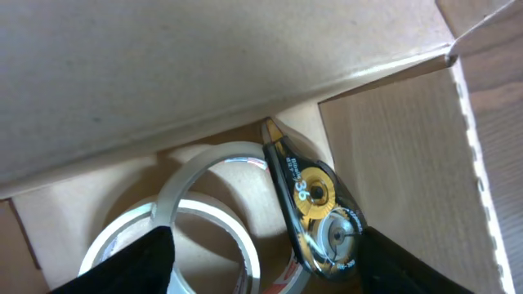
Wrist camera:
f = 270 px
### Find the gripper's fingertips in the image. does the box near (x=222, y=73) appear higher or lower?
Higher

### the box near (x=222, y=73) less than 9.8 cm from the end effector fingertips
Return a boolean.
True

